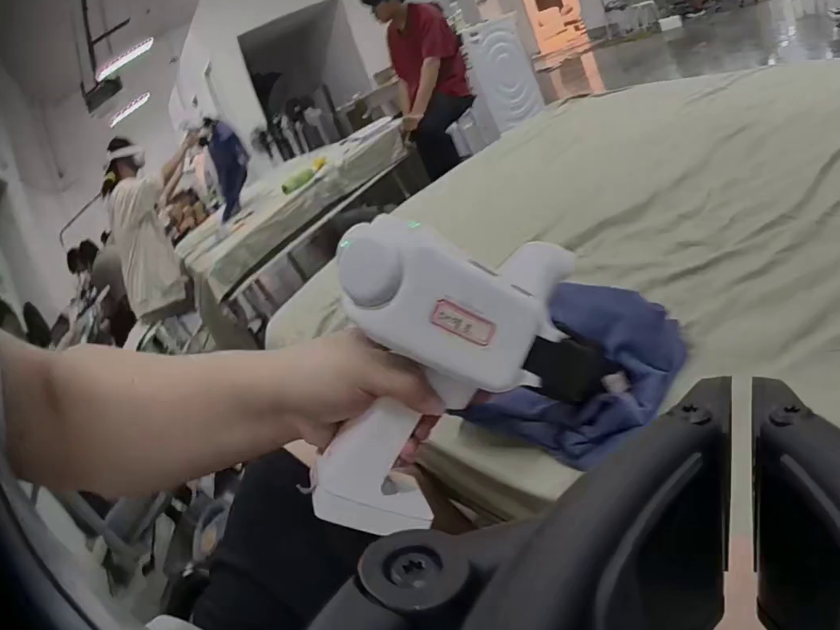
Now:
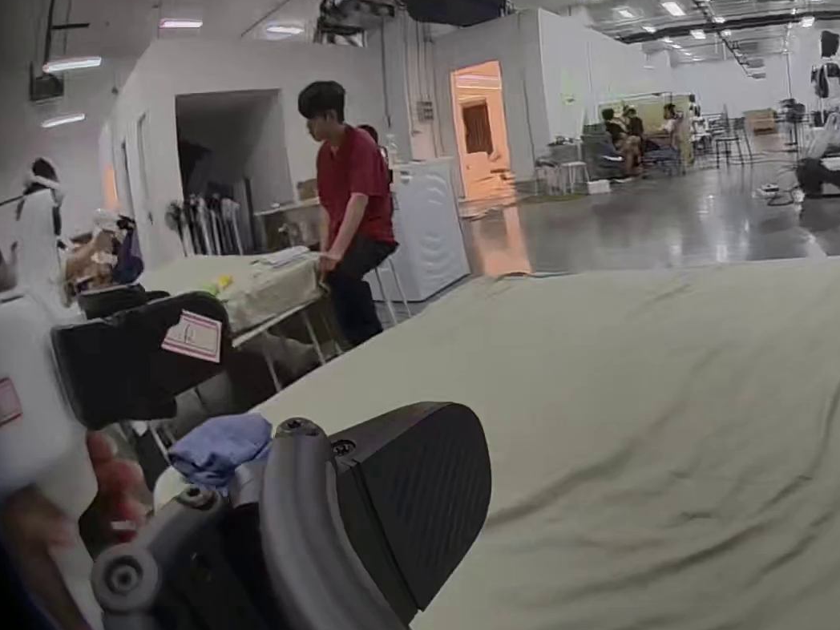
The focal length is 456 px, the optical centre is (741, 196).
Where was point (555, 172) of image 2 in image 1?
[626, 14]
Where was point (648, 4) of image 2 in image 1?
out of view
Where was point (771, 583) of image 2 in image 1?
[735, 292]
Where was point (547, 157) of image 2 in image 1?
[616, 1]
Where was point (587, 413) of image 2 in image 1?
[622, 183]
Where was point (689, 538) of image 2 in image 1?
[680, 260]
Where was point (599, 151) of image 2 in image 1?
out of view
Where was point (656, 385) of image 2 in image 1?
[683, 157]
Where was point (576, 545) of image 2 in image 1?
[593, 273]
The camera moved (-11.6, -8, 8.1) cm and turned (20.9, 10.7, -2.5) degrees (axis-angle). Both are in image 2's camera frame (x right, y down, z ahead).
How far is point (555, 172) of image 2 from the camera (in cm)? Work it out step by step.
Same point in image 1: (626, 14)
Lens distortion: too large to triangulate
Depth by eye ≈ 657.1 cm
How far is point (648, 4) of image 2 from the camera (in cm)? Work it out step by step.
Same point in image 1: out of view, so can't triangulate
Depth by eye ≈ 818.0 cm
